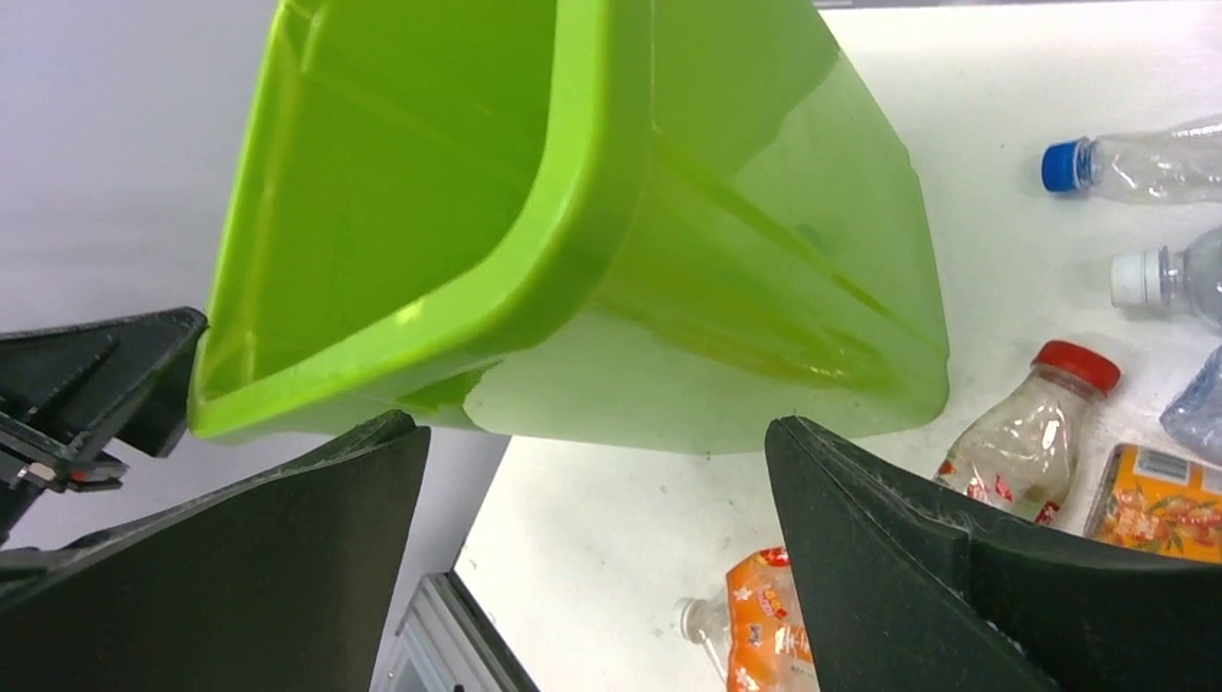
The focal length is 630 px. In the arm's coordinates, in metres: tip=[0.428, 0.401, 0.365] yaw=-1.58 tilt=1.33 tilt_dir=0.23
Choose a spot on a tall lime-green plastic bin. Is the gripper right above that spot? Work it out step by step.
Tall lime-green plastic bin: pixel (578, 234)
Where the gripper would land: (986, 517)
Gap right in the picture ≈ 0.019 m, ignoring height (the point only appears left of the landing spot because of the viewpoint)
Gap up in the picture ≈ 0.033 m
Picture right, in the arm's axes = (cos(yaw), sin(yaw)) = (cos(-1.58), sin(-1.58)) = (-0.009, -1.000)
Picture up, in the arm's axes = (-sin(yaw), cos(yaw)) = (1.000, -0.009)
Move = gap right × picture right + gap up × picture up = 0.019 × (-0.009, -1.000) + 0.033 × (1.000, -0.009) = (0.033, -0.019) m
Target = tip + move = (0.428, 0.401) + (0.033, -0.019) = (0.461, 0.382) m
Length of the move = √(0.033² + (-0.019)²) = 0.038 m
Lined up (within 0.02 m)? 0.038 ≥ 0.02, so no
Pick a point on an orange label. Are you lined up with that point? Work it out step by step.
Orange label: pixel (1156, 515)
Where the gripper would land: (986, 517)
Gap right in the picture ≈ 0.084 m
Gap up in the picture ≈ -0.008 m
Picture right, in the arm's axes = (cos(yaw), sin(yaw)) = (cos(-1.58), sin(-1.58)) = (-0.009, -1.000)
Picture up, in the arm's axes = (-sin(yaw), cos(yaw)) = (1.000, -0.009)
Move = gap right × picture right + gap up × picture up = 0.084 × (-0.009, -1.000) + (-0.008) × (1.000, -0.009) = (-0.009, -0.084) m
Target = tip + move = (0.428, 0.401) + (-0.009, -0.084) = (0.419, 0.317) m
Length of the move = √((-0.009)² + (-0.084)²) = 0.084 m
Lined up (within 0.02 m)? 0.084 ≥ 0.02, so no
